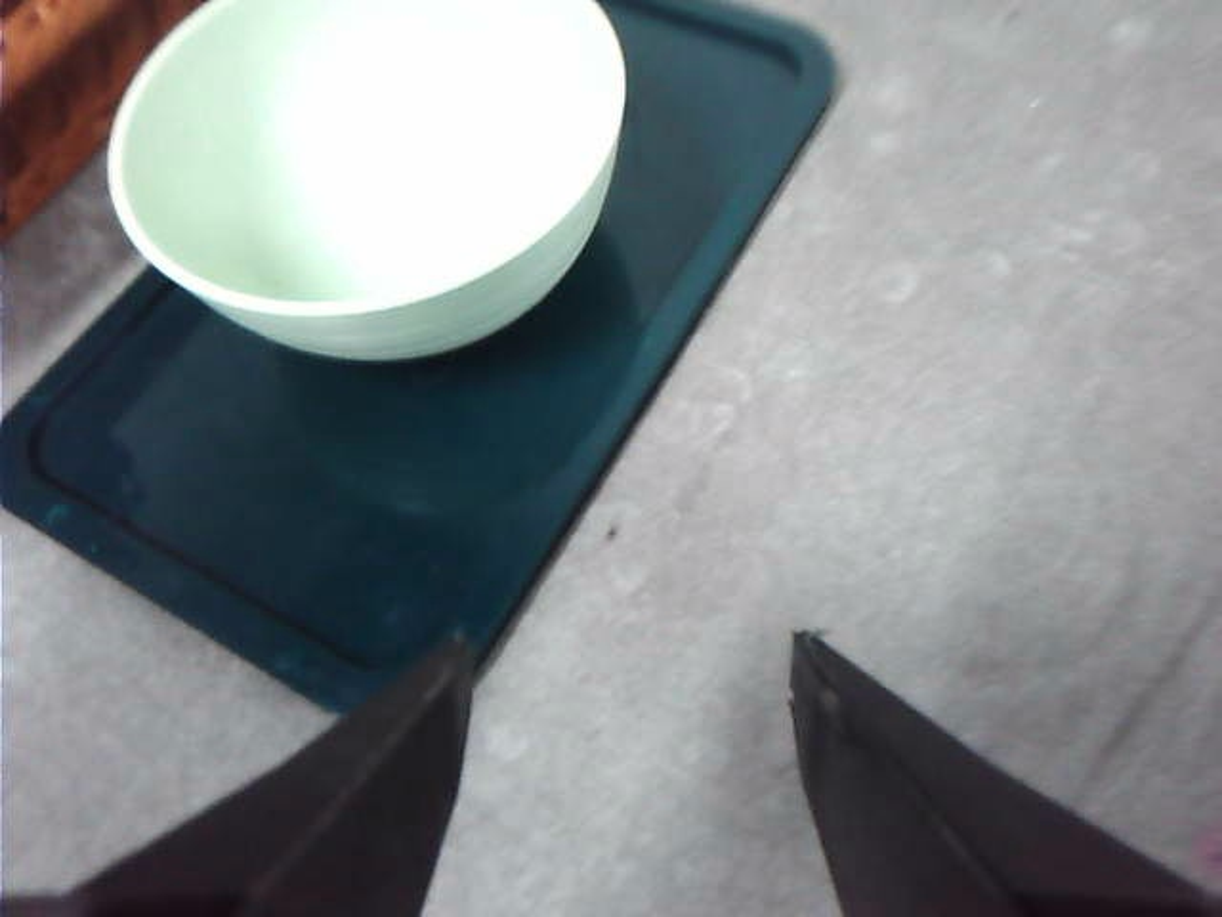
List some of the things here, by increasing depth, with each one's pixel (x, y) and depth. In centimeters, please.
1. dark green tray: [327, 524], 23.5 cm
2. light green bowl: [338, 178], 27.3 cm

